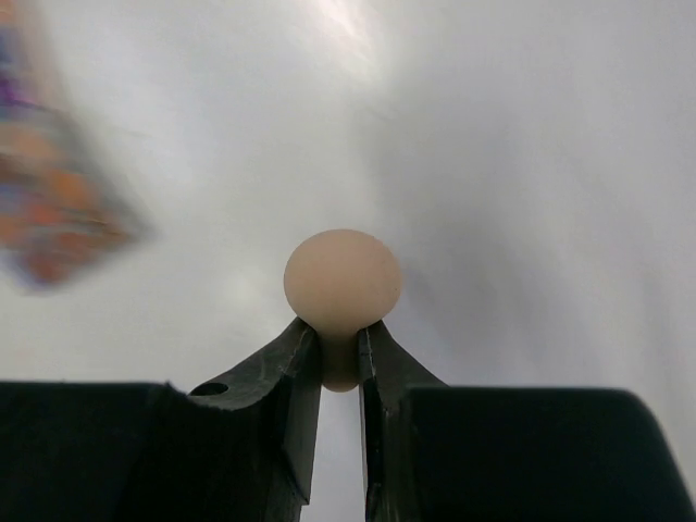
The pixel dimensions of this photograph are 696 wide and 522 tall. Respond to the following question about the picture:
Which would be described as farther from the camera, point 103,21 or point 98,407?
point 103,21

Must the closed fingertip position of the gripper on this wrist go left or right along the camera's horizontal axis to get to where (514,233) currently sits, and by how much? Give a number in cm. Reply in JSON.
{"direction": "right", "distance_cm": 7.8}

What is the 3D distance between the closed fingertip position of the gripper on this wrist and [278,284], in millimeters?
71

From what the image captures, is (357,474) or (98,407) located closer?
(98,407)

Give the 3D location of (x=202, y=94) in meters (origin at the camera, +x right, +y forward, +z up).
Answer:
(-0.067, 0.184, 0.071)

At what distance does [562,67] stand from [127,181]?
0.647ft

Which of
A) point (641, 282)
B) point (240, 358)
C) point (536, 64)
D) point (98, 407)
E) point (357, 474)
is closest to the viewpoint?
point (98, 407)

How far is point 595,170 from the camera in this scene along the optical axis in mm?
183

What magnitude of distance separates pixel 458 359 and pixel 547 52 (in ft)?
0.477

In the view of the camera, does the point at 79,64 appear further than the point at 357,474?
No

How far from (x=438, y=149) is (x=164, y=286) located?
0.494 feet

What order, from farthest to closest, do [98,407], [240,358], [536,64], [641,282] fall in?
1. [240,358]
2. [641,282]
3. [536,64]
4. [98,407]

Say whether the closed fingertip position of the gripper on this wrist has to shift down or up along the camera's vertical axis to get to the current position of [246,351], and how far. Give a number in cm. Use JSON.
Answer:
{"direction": "down", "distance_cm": 3.1}

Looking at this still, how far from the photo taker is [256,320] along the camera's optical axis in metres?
0.220

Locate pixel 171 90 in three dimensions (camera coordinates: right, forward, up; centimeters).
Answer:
(-8.1, 18.5, 7.3)

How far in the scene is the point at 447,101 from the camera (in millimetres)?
179

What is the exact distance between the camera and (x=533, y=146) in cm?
18.2

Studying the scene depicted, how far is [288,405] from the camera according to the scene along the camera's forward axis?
0.252 ft

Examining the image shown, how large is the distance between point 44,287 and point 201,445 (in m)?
0.231

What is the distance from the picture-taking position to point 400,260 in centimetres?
20.3

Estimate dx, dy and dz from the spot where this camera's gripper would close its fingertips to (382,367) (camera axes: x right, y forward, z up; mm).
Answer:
(11, -61, -3)

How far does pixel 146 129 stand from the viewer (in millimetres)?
191

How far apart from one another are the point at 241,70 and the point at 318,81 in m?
0.033

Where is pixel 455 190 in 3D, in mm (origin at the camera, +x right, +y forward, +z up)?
(44, 191, 30)

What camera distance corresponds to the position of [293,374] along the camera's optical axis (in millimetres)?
84

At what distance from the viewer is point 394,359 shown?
93 mm

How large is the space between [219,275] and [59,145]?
0.306ft
